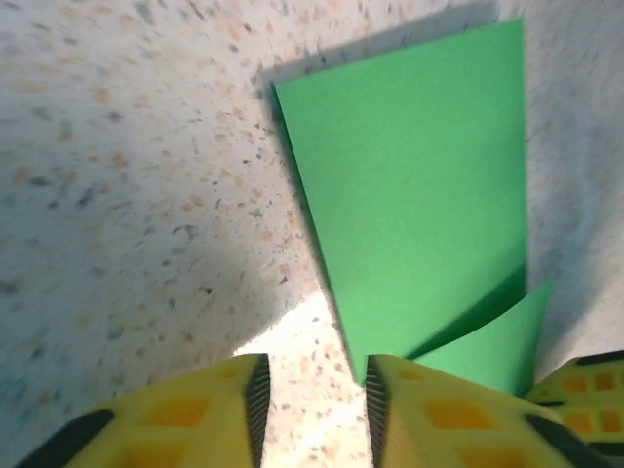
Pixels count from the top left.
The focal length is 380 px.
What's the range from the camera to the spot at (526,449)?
5.4 centimeters
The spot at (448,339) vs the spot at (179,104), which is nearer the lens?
the spot at (179,104)
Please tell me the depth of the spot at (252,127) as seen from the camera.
9.4 centimeters
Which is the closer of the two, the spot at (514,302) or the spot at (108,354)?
the spot at (108,354)
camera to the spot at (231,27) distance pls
8.8 centimeters
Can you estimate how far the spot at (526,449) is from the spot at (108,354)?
8.2 centimeters
